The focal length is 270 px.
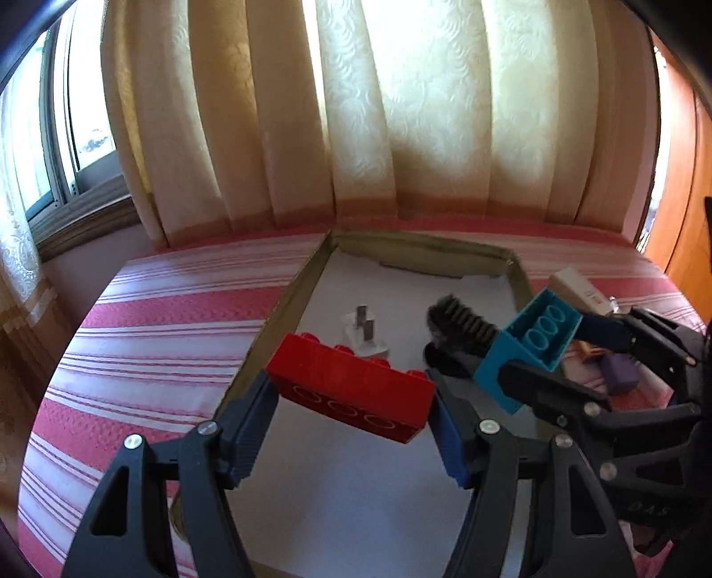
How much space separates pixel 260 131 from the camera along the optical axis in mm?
283

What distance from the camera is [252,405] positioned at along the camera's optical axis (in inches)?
3.39

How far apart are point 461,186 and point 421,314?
26.0cm

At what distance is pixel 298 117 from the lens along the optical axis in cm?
27.8

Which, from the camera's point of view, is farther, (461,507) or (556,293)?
(556,293)

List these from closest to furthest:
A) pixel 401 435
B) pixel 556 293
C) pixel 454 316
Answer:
pixel 401 435
pixel 454 316
pixel 556 293

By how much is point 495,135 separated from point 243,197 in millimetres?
403

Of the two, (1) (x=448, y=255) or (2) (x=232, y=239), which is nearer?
(1) (x=448, y=255)

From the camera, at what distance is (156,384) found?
0.190 m

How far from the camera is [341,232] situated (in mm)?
274

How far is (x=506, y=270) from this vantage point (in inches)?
9.72

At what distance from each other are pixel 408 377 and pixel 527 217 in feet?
1.605

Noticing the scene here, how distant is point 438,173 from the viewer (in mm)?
361

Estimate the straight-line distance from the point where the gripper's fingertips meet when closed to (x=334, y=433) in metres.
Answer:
0.055

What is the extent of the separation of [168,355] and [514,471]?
0.883 feet

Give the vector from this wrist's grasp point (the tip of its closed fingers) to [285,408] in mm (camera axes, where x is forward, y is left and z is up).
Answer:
(40, 42, -36)

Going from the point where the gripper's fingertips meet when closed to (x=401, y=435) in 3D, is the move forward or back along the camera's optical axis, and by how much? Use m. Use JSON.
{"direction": "back", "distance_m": 0.039}

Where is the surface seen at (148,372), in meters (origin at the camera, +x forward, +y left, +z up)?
(0.199, 0.187, -0.064)

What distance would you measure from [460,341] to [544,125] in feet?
1.358

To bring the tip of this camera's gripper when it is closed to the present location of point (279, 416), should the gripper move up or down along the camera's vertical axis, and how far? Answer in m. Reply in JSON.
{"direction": "down", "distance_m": 0.040}

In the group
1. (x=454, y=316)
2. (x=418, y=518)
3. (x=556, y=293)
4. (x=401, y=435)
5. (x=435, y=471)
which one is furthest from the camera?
(x=556, y=293)

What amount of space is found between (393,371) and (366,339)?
0.061m

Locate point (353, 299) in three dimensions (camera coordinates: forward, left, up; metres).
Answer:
(0.247, -0.005, 0.004)

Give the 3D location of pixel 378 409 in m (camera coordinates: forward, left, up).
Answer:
(0.087, -0.010, -0.036)

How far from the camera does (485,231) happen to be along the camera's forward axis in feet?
1.249

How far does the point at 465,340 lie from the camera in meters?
0.163

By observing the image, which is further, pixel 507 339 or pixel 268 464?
pixel 268 464
